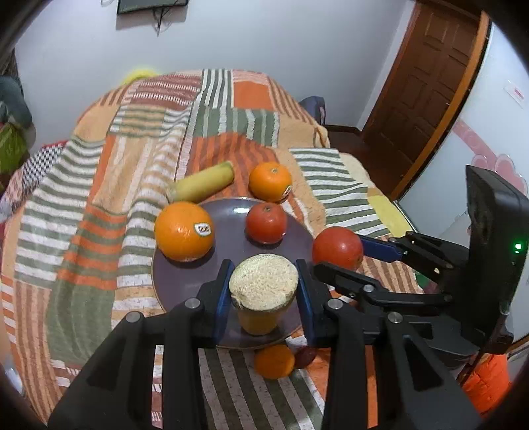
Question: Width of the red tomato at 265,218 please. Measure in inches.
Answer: 1.8 in

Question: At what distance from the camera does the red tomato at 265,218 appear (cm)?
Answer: 22.6 cm

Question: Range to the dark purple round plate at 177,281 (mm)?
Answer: 194 mm

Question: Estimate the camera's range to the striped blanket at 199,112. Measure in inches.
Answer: 15.8 in

